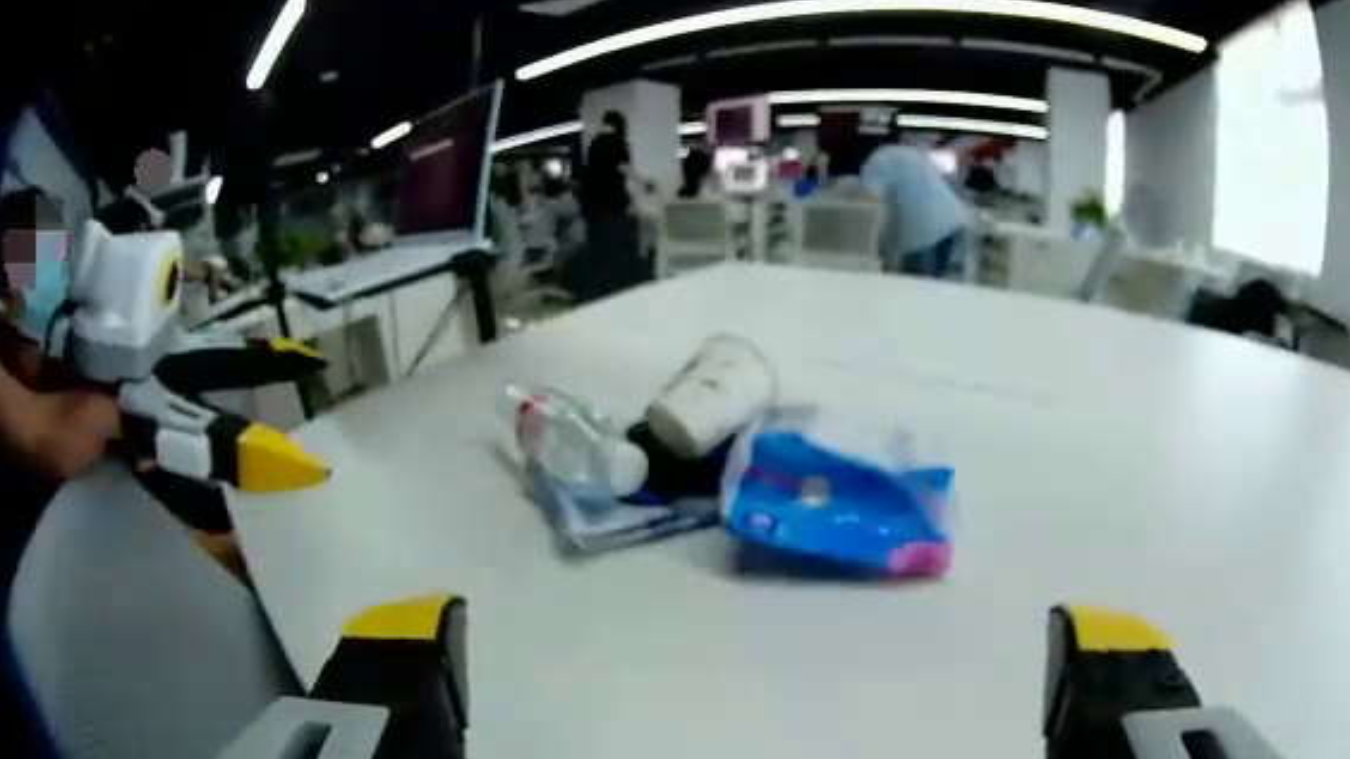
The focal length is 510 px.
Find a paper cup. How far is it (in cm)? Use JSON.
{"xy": [721, 389], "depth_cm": 35.0}
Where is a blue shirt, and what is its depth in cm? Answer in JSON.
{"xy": [925, 214], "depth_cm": 245.7}
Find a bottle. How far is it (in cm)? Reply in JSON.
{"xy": [568, 436], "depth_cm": 32.6}
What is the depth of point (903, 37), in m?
4.144
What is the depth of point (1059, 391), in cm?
49.5
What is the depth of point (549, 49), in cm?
383.7
